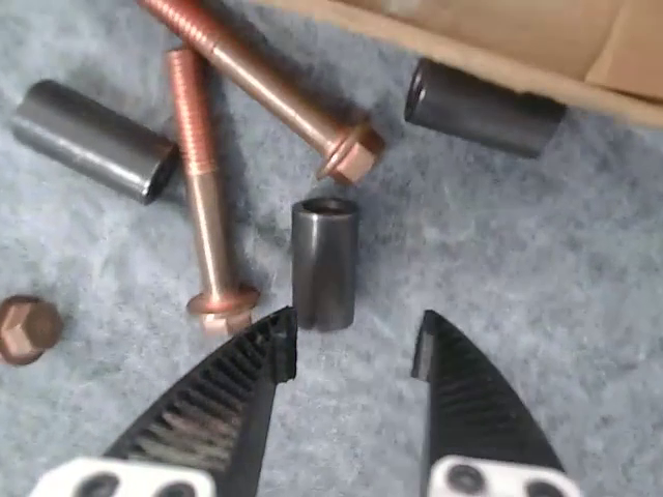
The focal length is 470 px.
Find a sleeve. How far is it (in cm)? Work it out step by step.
Pixel: (323, 264)
Edge pixels: (325, 197), (325, 330)
Span in the image = 330 - 197 = 133 px
Real span: about 3.7 cm
Distance from the camera = focal length * real span / span in the image = 470 * 3.7 / 133 = 13.1 cm
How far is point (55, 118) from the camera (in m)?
0.114
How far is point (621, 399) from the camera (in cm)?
15.7
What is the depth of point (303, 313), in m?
0.130
